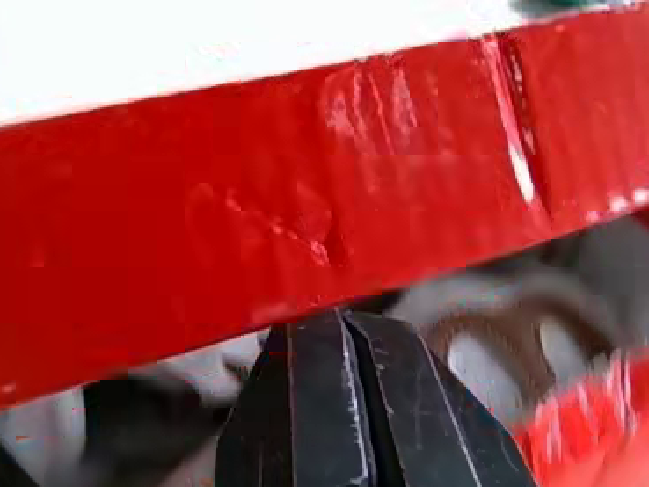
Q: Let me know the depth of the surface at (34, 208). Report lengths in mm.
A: 73 millimeters
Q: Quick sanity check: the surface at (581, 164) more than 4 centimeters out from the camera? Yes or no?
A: yes
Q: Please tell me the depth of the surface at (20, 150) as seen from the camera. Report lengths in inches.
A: 2.9 inches
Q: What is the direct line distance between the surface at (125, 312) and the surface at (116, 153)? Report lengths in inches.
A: 0.7 inches
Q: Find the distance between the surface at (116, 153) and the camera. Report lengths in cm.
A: 7.7 centimeters
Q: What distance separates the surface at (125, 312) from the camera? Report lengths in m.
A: 0.075 meters
